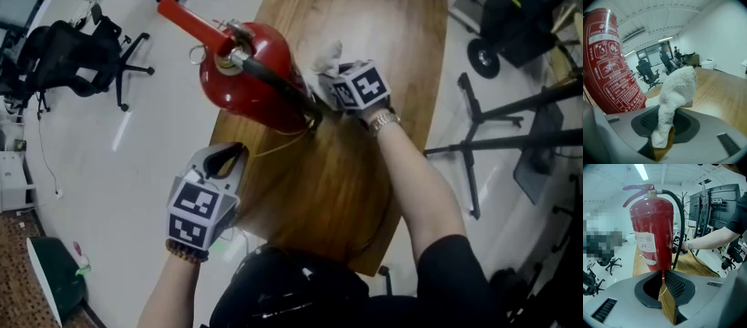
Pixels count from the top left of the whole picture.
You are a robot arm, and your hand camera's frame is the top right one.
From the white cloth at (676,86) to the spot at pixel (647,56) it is 5.23 m.
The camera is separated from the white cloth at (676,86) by 0.07 m.
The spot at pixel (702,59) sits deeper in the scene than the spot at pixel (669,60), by 0.65 m.
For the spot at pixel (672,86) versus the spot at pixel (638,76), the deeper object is the spot at pixel (638,76).
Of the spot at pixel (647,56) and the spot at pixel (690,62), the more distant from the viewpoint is the spot at pixel (647,56).
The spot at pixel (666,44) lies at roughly 3.77 m from the camera.
